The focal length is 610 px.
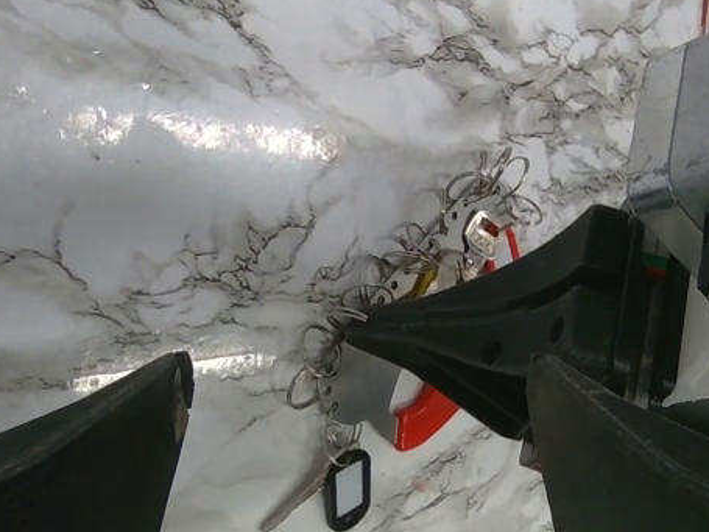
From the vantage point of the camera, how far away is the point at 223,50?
0.705ft

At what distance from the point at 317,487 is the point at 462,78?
0.200 meters

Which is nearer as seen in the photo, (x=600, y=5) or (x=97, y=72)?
(x=97, y=72)

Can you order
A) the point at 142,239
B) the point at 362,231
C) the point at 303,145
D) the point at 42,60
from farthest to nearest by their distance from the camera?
the point at 362,231 > the point at 303,145 > the point at 142,239 > the point at 42,60

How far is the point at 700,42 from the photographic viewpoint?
0.118m

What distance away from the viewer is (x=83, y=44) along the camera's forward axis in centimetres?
18.7

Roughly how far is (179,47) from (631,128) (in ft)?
1.030

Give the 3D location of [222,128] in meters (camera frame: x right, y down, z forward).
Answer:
(-0.046, -0.048, 0.218)

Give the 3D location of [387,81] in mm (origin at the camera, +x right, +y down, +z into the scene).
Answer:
(14, -78, 264)

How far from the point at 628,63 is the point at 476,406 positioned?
27.7cm

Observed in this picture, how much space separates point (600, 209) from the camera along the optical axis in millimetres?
166

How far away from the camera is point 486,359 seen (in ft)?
0.617

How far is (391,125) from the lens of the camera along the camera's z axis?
0.268 m

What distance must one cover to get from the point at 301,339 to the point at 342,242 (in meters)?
0.044

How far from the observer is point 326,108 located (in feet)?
0.804

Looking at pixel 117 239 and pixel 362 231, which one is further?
pixel 362 231

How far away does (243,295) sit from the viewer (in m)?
0.231

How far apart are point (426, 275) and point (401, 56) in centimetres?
9.9

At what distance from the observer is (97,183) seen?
193mm

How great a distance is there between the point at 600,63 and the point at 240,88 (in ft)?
0.819

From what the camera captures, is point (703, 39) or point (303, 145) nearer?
point (703, 39)

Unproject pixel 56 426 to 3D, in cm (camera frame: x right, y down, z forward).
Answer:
(-4.8, 2.6, 9.8)

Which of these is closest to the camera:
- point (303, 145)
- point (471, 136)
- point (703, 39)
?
point (703, 39)
